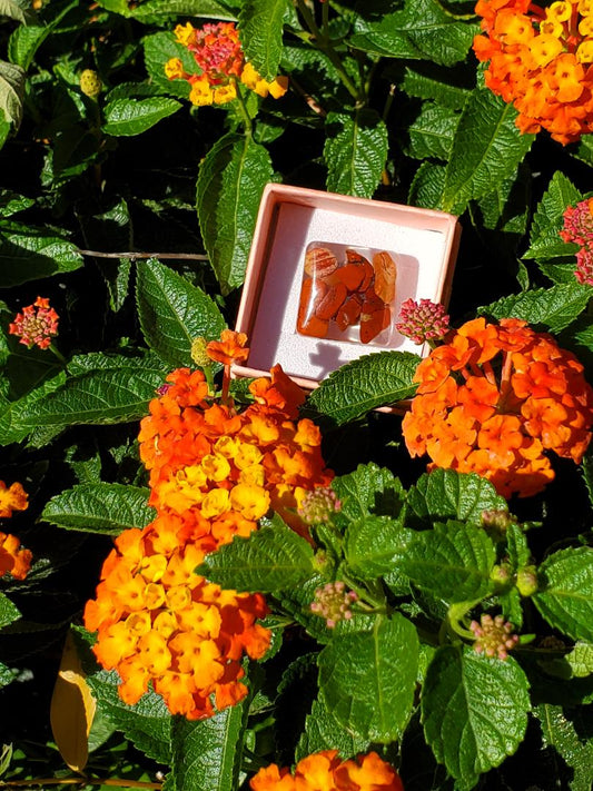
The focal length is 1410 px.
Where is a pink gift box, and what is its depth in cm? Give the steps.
Location: (338, 233)
Edge pixels: (236, 328), (450, 215)
Size in pixels = √((450 - 236)² + (328 - 215)²) = 242 px
Real size ≈ 6.4 cm
Distance from the camera = focal length · real size / size in pixels = 1410 · 6.4 / 242 = 37.3 cm
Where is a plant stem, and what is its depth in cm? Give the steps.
Location: (244, 110)
Edge pixels: (234, 77), (250, 136)
Size in pixels = √((250 - 234)² + (136 - 77)²) = 61 px
Real size ≈ 1.6 cm
Distance from the camera = focal length · real size / size in pixels = 1410 · 1.6 / 61 = 37.0 cm
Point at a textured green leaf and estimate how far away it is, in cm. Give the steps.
Location: (230, 204)
Edge pixels: (224, 293), (237, 135)
Size in pixels = √((237 - 224)² + (293 - 135)²) = 159 px
Real size ≈ 4.2 cm
Distance from the camera = focal length · real size / size in pixels = 1410 · 4.2 / 159 = 37.2 cm
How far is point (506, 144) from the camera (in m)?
0.353
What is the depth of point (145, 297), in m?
0.372
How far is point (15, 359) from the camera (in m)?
0.388
